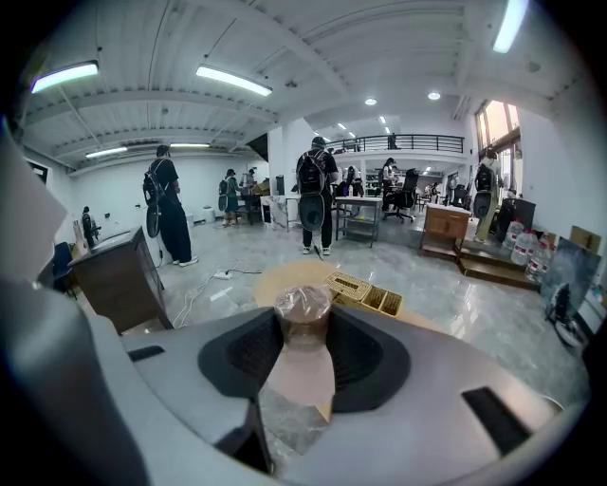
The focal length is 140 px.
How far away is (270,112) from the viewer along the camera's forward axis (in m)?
2.905

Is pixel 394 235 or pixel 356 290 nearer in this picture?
pixel 356 290

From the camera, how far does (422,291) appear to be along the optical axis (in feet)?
3.982

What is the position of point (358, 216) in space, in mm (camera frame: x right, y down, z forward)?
(1044, -415, 2712)

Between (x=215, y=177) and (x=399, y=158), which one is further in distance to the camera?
(x=399, y=158)

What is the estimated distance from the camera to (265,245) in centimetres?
256.5

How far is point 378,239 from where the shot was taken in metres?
2.639

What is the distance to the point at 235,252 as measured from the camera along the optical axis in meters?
2.299

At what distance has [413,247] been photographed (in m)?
2.244

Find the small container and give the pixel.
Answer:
(302, 314)

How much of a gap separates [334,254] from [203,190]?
558.5cm

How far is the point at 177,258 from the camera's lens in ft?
5.868

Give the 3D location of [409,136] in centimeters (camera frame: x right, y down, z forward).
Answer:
(536.5, -528.5, 556.2)

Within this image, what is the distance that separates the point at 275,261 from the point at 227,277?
67.9 cm

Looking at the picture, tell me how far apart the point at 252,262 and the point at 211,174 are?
505.9 cm

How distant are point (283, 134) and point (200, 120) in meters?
2.245

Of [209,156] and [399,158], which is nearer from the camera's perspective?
[209,156]

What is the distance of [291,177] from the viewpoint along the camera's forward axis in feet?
11.205
